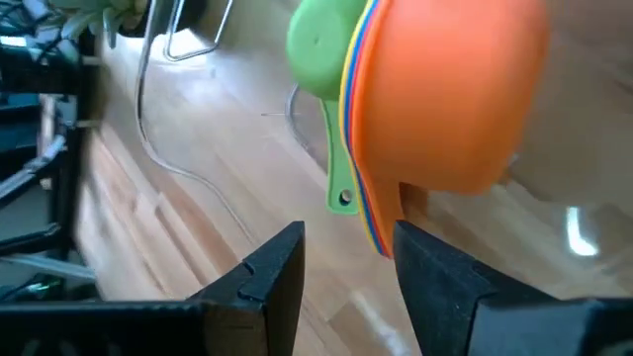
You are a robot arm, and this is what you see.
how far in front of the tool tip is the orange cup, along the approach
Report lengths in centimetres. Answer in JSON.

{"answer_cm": 0.7}

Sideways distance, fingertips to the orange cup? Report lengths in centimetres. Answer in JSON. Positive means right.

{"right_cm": 2.8}

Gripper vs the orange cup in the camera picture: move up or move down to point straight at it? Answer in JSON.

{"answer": "up"}

